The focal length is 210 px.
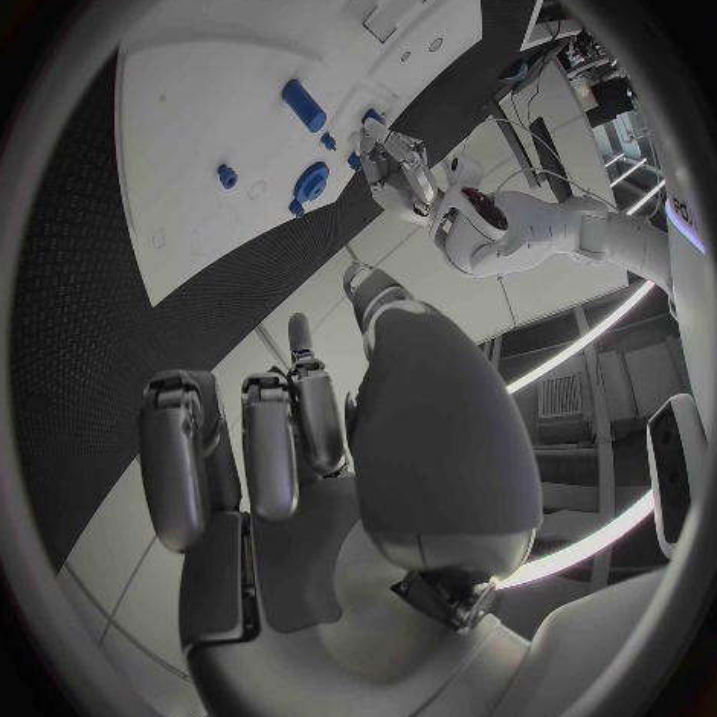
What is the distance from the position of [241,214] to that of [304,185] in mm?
95

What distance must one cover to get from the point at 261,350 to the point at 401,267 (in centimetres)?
115.1

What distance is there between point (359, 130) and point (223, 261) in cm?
25.9

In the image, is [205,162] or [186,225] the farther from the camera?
[186,225]

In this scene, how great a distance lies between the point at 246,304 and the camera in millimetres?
511

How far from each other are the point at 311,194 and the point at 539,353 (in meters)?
3.747

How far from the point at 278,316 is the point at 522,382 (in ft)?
6.839

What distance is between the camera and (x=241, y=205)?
192 millimetres

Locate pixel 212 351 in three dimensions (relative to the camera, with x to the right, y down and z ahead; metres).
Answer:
(-0.448, -0.017, 0.541)

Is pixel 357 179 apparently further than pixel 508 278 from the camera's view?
No

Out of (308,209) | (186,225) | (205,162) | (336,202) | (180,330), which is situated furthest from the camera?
(336,202)

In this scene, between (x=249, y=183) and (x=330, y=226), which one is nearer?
(x=249, y=183)

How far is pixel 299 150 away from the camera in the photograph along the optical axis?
0.626 feet

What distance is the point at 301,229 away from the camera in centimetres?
42.8

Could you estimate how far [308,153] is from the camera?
208 millimetres

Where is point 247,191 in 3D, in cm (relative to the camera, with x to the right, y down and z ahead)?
(-12.3, -15.0, 18.2)

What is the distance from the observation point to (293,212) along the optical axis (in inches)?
11.39

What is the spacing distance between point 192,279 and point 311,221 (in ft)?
0.979

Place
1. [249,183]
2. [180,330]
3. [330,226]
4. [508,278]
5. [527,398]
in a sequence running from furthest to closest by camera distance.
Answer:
[527,398] > [508,278] > [330,226] > [180,330] > [249,183]

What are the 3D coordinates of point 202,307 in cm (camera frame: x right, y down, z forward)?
(-28.2, -7.4, 30.4)

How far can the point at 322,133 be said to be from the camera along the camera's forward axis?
0.192 meters

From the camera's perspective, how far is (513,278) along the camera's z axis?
122.0 cm

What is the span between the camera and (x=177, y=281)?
18.8 cm
